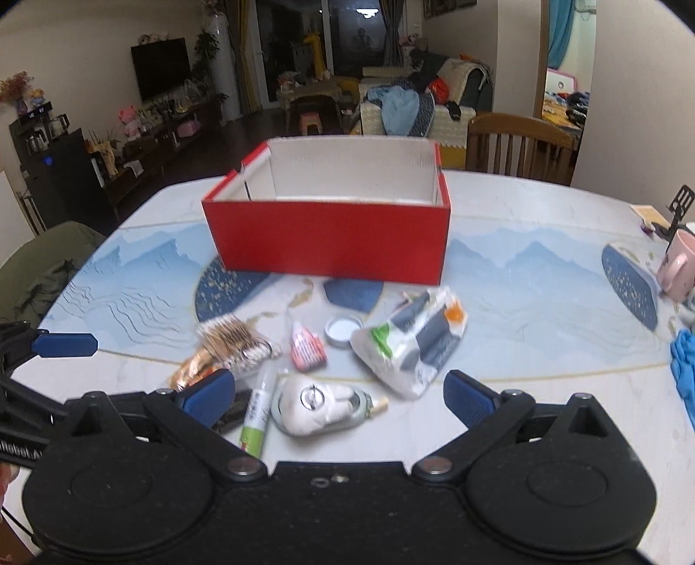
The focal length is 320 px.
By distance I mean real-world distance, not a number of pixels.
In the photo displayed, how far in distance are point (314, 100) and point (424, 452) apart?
3465mm

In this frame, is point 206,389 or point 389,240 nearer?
point 206,389

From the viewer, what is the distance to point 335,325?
1.114 ft

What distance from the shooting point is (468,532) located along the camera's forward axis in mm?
39

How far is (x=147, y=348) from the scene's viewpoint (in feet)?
1.089

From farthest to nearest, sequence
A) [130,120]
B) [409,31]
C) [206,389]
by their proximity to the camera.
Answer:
[409,31] → [130,120] → [206,389]

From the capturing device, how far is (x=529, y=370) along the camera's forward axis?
27.9 centimetres

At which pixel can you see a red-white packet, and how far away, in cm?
(306,348), 29.5 cm

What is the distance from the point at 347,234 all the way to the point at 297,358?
0.139 metres

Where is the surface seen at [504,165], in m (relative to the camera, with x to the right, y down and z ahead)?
(0.654, -0.530, 1.111)

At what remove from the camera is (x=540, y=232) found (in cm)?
44.1

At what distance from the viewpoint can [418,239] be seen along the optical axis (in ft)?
1.069

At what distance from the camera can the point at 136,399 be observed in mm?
80

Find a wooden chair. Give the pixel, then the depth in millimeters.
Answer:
(517, 144), 1020 millimeters

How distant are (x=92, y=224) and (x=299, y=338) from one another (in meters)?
2.442

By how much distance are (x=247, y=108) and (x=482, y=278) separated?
4.857 metres

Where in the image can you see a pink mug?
(678, 265)

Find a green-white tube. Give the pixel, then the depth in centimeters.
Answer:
(256,417), 24.6 centimeters

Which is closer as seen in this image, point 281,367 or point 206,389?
point 206,389

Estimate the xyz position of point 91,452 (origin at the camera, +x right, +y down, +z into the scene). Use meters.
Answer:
(-0.054, 0.033, 0.048)

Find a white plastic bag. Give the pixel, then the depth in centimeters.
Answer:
[408,343], 26.5 centimeters

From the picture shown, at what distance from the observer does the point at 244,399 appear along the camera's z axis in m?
0.262

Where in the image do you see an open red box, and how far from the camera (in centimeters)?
[330, 244], 35.4 centimeters
